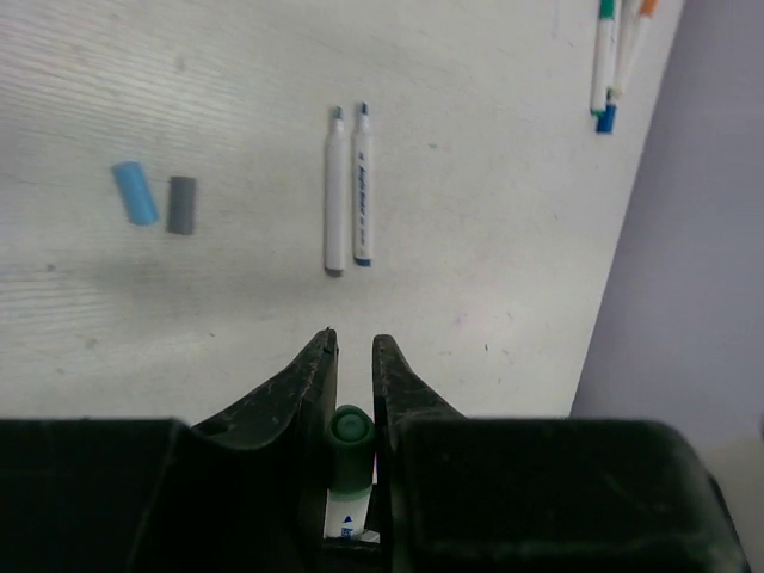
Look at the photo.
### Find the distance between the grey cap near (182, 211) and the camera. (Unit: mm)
248

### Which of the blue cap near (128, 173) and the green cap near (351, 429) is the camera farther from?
blue cap

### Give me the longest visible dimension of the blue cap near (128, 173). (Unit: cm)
3.1

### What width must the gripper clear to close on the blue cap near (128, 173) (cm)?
1.4

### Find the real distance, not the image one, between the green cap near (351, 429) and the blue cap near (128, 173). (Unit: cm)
18.0

